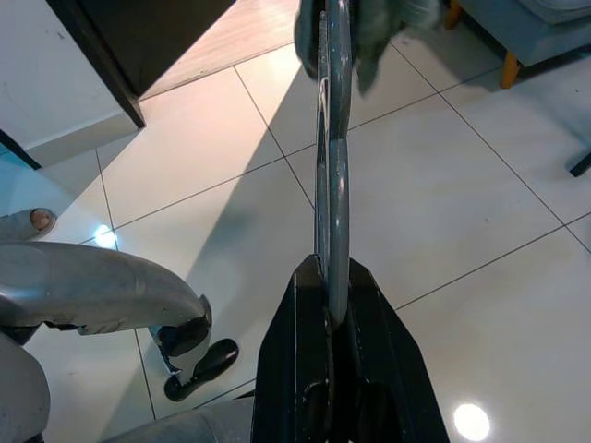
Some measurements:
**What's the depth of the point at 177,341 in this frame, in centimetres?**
60.1 centimetres

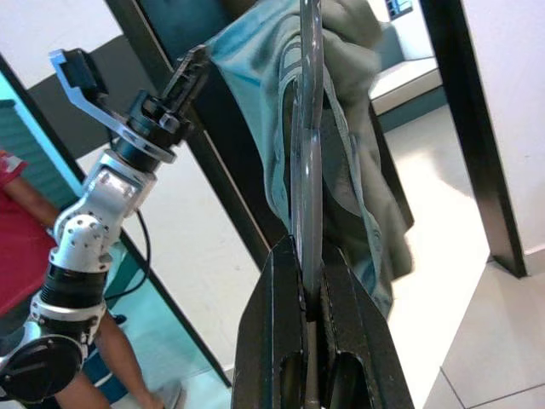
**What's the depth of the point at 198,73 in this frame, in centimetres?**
32.3 centimetres

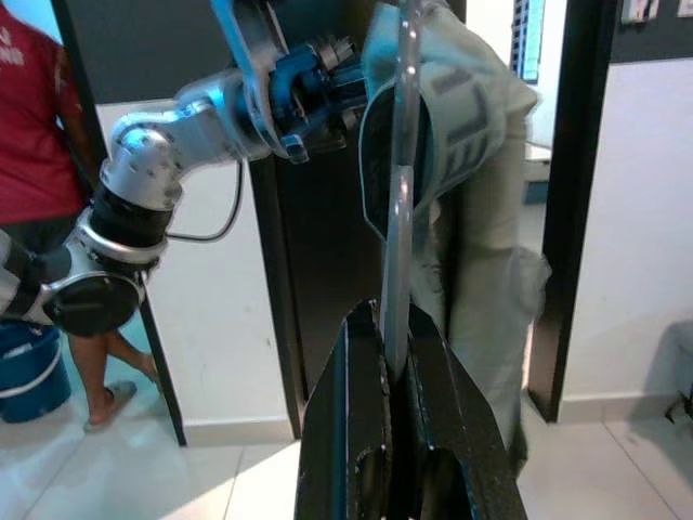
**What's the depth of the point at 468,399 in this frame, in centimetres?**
7.0 centimetres

